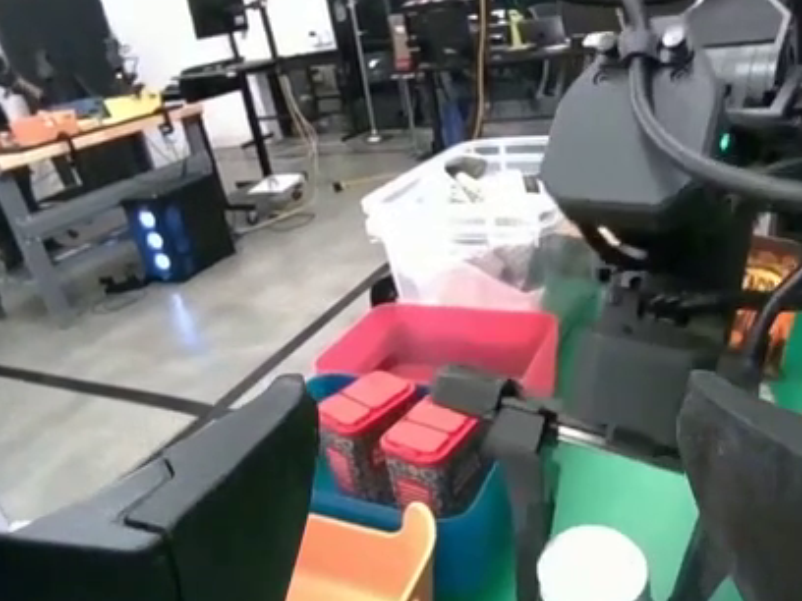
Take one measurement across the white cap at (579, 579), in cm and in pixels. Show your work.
Physical size ≈ 4.3 cm
Edges: (539, 579), (647, 579)
Size in pixels = 647 − 539 = 108 px
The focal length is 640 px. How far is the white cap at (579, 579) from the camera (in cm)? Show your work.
Depth = focal length × physical size / size in pixels = 640 × 4.3 / 108 = 25.5 cm
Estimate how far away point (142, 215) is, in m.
3.25
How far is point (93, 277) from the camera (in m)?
3.50
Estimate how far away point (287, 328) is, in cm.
267.5
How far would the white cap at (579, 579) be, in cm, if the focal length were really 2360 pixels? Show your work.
Depth = focal length × physical size / size in pixels = 2360 × 4.3 / 108 = 94.0 cm
